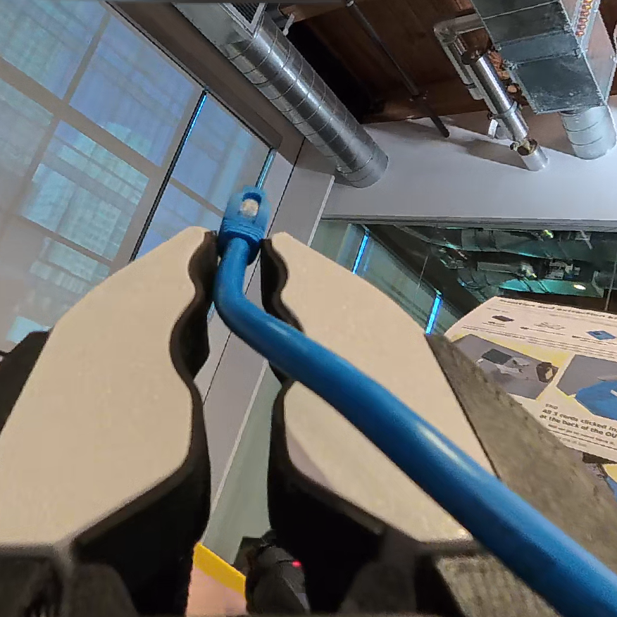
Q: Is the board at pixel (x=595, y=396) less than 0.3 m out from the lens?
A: Nope
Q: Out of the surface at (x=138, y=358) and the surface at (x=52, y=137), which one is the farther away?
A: It's the surface at (x=52, y=137).
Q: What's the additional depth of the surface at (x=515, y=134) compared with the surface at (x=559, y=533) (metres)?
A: by 2.94 m
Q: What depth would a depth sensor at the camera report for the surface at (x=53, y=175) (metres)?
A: 2.97 m or so.
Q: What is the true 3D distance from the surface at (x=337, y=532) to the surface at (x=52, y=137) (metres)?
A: Around 3.35 m.
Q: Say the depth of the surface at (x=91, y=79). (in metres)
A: I'd estimate 3.05 m.
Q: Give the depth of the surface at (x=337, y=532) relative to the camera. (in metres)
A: Somewhere near 0.07 m.
